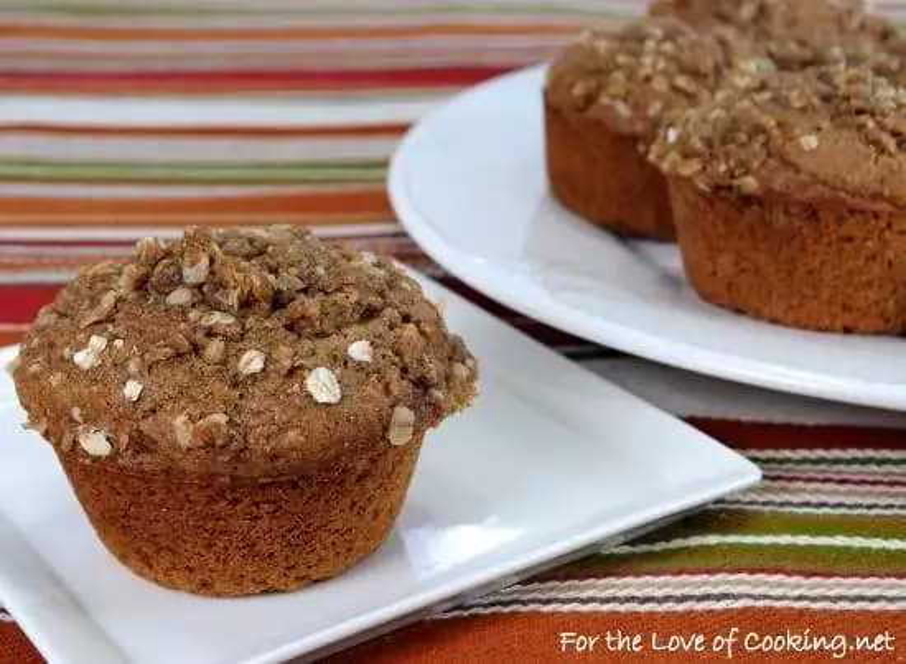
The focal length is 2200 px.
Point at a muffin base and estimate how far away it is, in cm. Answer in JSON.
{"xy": [242, 521], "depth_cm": 39.4}
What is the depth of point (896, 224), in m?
0.479
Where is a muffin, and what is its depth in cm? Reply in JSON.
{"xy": [242, 402], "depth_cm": 38.2}
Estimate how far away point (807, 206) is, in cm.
48.3
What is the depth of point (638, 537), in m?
0.414
